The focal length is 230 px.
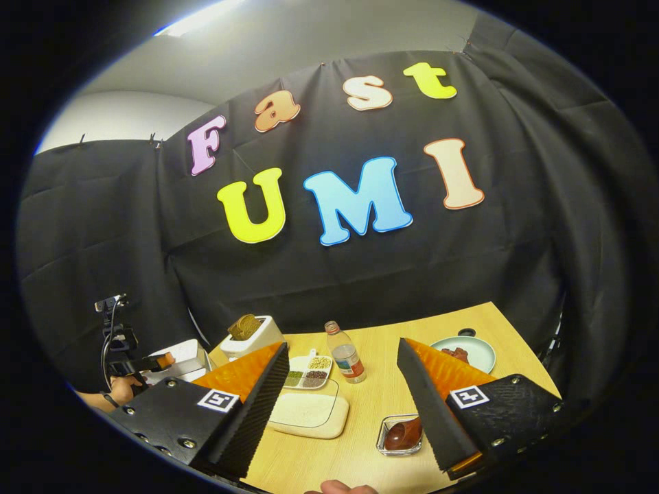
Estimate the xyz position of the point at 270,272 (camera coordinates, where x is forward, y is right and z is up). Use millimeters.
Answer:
(904, -247, -122)

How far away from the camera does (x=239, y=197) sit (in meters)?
0.870

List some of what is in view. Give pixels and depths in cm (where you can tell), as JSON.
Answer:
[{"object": "wooden table", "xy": [381, 391], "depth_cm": 41.2}, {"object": "cooker", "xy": [183, 357]}, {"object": "toaster", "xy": [250, 334], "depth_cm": 61.7}, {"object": "small bottle", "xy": [347, 360], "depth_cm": 44.9}, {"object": "green plate", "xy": [473, 353], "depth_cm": 40.2}, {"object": "small glass holder", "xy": [384, 447]}]

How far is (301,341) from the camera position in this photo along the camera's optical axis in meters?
0.766

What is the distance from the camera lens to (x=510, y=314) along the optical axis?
636 millimetres

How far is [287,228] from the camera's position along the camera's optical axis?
0.861 meters

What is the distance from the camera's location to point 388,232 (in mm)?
771

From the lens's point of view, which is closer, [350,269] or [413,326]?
[413,326]

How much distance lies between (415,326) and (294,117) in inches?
40.52

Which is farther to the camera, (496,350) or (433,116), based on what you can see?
(433,116)

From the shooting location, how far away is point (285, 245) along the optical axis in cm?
87.4

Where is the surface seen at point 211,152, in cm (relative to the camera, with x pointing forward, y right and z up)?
(86.8, -57.3, 51.5)

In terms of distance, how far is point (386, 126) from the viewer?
0.718 m

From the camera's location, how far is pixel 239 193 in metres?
0.869

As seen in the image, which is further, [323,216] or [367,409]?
[323,216]

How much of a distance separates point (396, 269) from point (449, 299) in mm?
249

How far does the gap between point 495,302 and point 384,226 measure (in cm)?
57.3

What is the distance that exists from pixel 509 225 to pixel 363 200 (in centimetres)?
57.6
